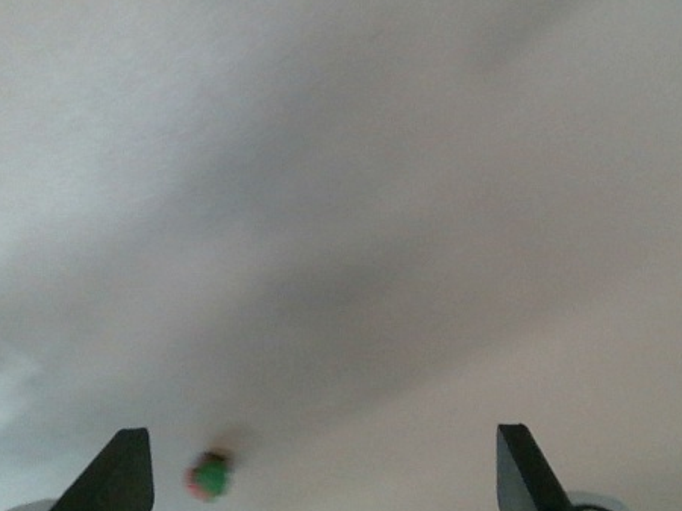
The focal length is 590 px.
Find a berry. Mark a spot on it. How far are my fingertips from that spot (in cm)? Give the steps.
Where the fingertips would meet: at (325, 434), depth ~ 16.4 cm
Berry: at (211, 476), depth ~ 43.7 cm
Ahead = object depth - fingertip depth = 43.7 - 16.4 = 27.3 cm
Right of the fingertips ~ -10.4 cm
Down from the fingertips ~ 13.2 cm
Straight-line distance = sqrt(ahead**2 + right**2 + down**2) = sqrt(27.3**2 + (-10.4)**2 + 13.2**2) = 32.1 cm
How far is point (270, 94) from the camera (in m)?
0.29
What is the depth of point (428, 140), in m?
0.29
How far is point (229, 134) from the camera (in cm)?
30.8
